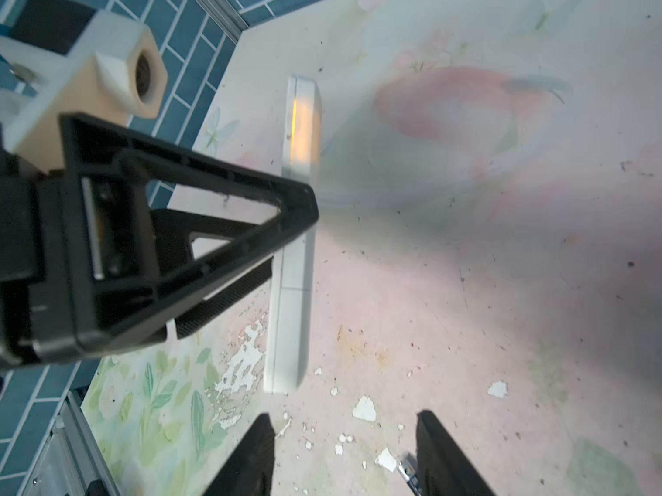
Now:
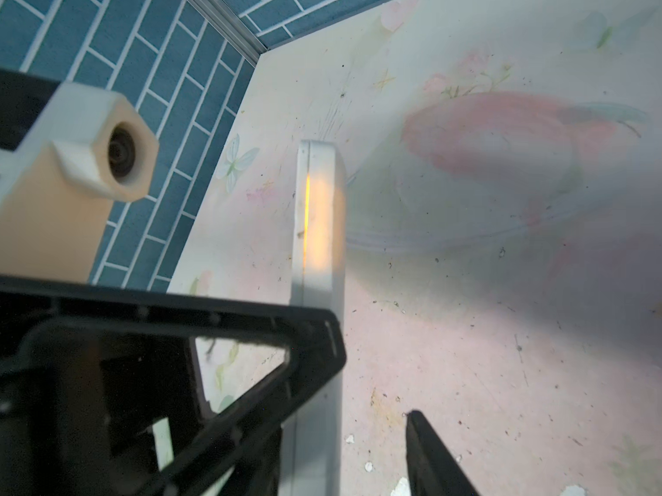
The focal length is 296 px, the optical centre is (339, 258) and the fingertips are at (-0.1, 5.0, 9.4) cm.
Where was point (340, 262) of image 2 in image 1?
[315, 162]
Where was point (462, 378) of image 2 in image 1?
[415, 309]
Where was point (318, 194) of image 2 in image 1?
[302, 113]
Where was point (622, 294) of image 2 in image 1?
[543, 230]
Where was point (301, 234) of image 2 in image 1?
[289, 137]
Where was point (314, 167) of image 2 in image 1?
[300, 93]
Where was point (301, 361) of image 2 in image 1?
[288, 211]
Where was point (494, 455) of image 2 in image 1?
[438, 367]
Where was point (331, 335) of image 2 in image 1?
[309, 198]
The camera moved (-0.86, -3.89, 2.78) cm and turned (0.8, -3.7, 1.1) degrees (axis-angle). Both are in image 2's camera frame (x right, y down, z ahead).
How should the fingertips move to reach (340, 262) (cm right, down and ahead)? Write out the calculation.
Same point in image 1: (315, 162)
Lens distortion: small
Without the rotation = (315, 162) rotated by (-0.8, 3.7, -1.1) degrees = (332, 167)
Shift in y = 167 - 262 = -95 px
Pixels from centre = 167 - 258 = -91 px
Depth = (focal length * move down - pixels from centre * move ahead) / shift = (296 * (-3.89) - (-91) * 2.78) / (-95) = (-1151.44 - (-252.98)) / (-95) = -898.46 / (-95) = 9.5 cm
Right of the camera = (x - centre x) * depth / focal length = (340 - 339) * 9.5 / 296 = 0.0 cm
Down from the camera = (y - centre y) * depth / focal length = (262 - 258) * 9.5 / 296 = 0.1 cm
From the fingertips = (right, down, depth) - fingertips = (0.0, 0.1, 9.5) - (-0.1, 5.0, 9.4) = (0.1, -4.9, 0.1) cm
Would closing now pinch that exact spot? no
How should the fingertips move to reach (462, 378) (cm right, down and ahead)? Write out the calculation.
Same point in image 1: (415, 309)
Lens distortion: small
Without the rotation = (415, 309) rotated by (-0.8, 3.7, -1.1) degrees = (437, 313)
Shift in y = 313 - 378 = -65 px
Pixels from centre = 313 - 258 = 55 px
Depth = (focal length * move down - pixels from centre * move ahead) / shift = (296 * (-3.89) - 55 * 2.78) / (-65) = (-1151.44 - 152.9) / (-65) = -1304.34 / (-65) = 20.1 cm
Right of the camera: about 8.2 cm
Down from the camera: about 7.6 cm
From the fingertips = (right, down, depth) - fingertips = (8.2, 7.6, 20.1) - (-0.1, 5.0, 9.4) = (8.3, 2.6, 10.7) cm
Would closing now pinch that exact spot? no
